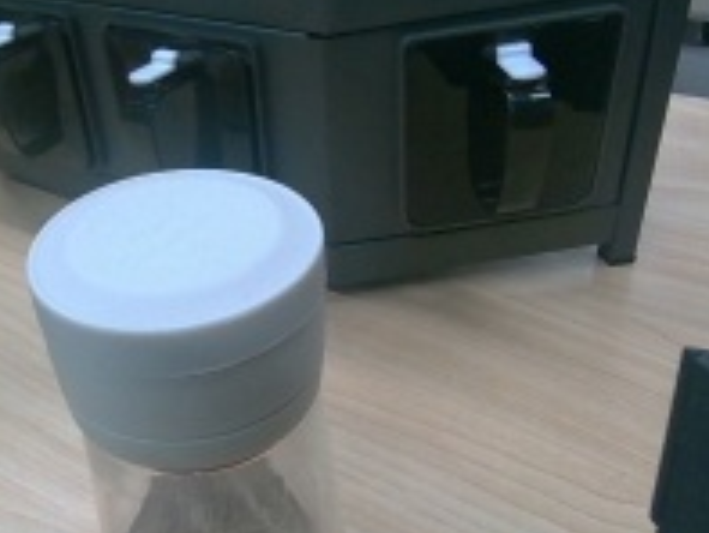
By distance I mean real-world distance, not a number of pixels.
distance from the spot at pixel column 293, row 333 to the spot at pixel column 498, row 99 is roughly 0.20 metres
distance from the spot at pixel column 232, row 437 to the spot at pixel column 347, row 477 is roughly 0.14 metres
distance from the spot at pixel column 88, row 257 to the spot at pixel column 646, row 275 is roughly 0.31 metres
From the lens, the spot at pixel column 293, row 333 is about 0.15 metres away.
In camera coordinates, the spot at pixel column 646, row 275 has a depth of 0.39 metres.
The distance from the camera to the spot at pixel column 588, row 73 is 0.33 metres.
